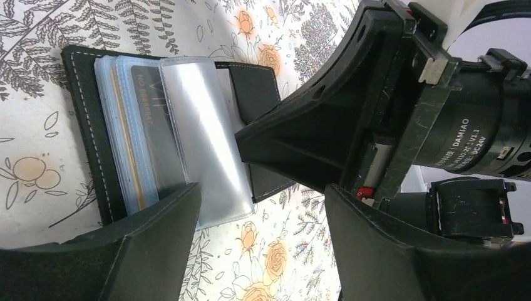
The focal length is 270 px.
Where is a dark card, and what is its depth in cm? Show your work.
Position in the image: (164, 158)
Opposite edges: (144, 133), (172, 126)
Apparent size = √((172 − 144)² + (133 − 126)²) = 29 px
Physical size ≈ 1.4 cm
Depth = focal length × physical size ÷ apparent size = 270 × 1.4 ÷ 29 = 13.0 cm
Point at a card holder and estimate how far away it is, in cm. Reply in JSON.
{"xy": [253, 78], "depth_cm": 21.0}
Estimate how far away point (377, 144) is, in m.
0.126
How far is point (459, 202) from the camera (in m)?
0.322
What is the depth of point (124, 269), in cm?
7.0
